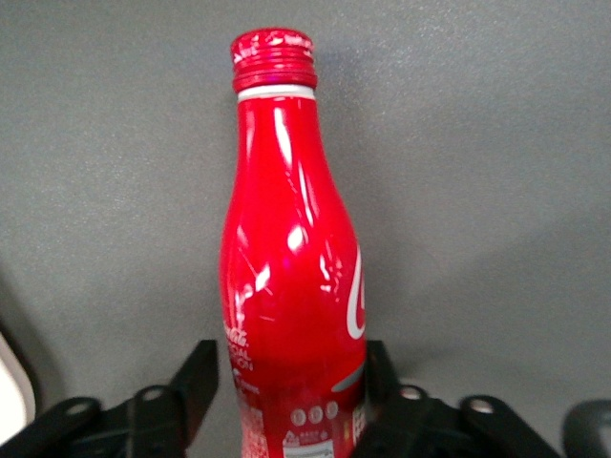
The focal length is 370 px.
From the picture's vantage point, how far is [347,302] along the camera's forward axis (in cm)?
11.6

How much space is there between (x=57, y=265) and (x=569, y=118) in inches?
8.97

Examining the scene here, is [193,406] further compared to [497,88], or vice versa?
[497,88]

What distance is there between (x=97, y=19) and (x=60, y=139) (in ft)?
0.170

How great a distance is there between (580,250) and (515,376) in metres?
0.062

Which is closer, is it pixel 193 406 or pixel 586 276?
pixel 193 406

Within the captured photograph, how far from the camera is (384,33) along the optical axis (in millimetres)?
145

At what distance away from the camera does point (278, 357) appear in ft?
0.366

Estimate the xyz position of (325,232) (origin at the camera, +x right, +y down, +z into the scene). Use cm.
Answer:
(0.5, 0.1, 11.3)

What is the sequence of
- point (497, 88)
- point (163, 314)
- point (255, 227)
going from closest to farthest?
point (255, 227), point (497, 88), point (163, 314)

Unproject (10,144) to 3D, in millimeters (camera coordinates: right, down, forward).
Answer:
(-130, -37, 157)

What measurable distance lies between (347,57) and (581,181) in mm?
109

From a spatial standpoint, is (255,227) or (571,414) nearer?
(255,227)

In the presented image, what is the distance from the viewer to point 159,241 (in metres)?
0.161

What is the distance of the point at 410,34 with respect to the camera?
0.144 m

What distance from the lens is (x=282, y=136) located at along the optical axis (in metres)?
0.114

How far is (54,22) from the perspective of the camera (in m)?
0.149

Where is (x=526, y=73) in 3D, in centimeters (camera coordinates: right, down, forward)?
(8.6, -6.2, 14.5)

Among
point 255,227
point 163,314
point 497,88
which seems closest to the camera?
point 255,227

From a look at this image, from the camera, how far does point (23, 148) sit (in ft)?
0.516

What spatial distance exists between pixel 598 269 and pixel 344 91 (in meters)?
0.132

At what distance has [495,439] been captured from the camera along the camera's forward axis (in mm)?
84

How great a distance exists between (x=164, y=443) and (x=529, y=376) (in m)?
0.157
